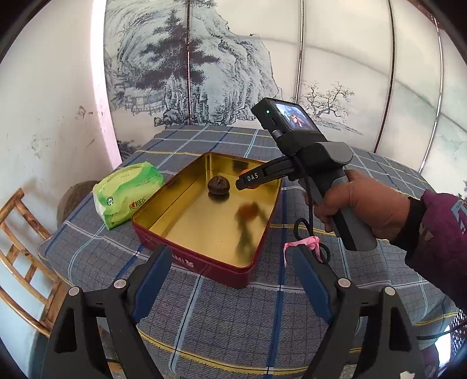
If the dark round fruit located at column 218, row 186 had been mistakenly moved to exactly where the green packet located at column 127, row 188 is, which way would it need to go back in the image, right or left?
right

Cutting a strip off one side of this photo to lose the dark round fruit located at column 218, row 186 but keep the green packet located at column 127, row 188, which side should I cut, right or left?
right

